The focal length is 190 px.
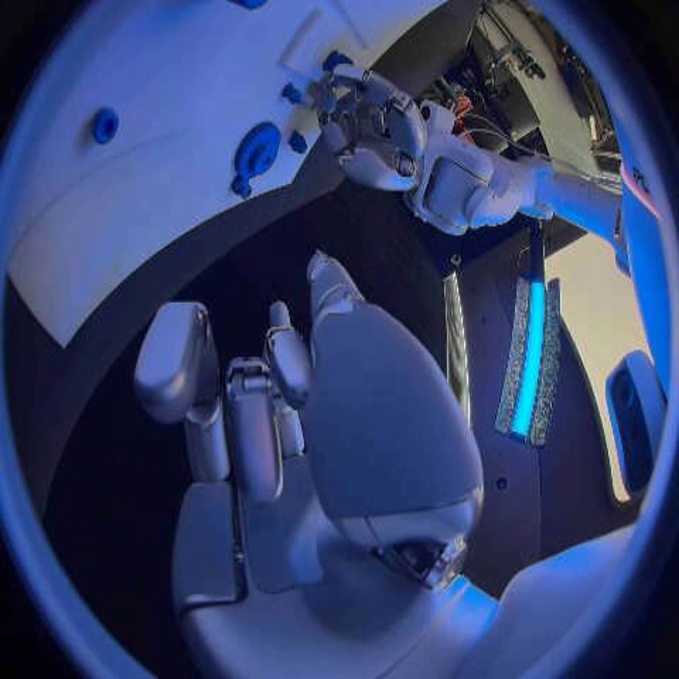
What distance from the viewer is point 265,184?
251 millimetres

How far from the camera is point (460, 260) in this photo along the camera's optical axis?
2562 mm

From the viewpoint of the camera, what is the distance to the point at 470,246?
2453 mm

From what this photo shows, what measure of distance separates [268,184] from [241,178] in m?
0.092

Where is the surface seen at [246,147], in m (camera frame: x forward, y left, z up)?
(0.143, 0.089, 0.155)

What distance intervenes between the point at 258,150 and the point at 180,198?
0.292 ft

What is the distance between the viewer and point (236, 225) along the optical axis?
289 millimetres

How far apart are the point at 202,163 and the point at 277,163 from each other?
0.144 metres

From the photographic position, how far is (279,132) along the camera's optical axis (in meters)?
0.159

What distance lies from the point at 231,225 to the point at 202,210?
0.112 m

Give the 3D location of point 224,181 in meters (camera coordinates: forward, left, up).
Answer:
(0.166, 0.125, 0.143)

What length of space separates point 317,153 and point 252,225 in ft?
0.584

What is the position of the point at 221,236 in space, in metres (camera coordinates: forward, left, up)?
(0.267, 0.189, 0.137)

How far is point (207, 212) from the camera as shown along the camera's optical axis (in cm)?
17.9

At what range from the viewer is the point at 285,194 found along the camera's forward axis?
1.189 feet

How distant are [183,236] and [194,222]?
28 mm

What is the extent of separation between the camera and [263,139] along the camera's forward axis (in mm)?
148

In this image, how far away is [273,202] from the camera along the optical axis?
13.71 inches
